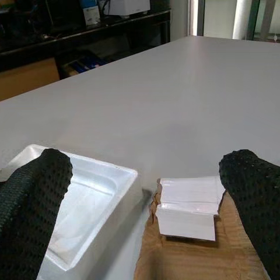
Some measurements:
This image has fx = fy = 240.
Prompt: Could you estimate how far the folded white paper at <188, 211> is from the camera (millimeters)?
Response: Around 191 millimeters.

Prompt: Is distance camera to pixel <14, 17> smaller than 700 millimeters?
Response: no

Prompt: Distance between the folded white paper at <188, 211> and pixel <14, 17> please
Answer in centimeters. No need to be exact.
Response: Close to 125 centimeters.

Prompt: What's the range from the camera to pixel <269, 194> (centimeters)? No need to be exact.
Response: Looks like 7 centimeters.

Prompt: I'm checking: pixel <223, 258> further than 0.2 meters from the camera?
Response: no

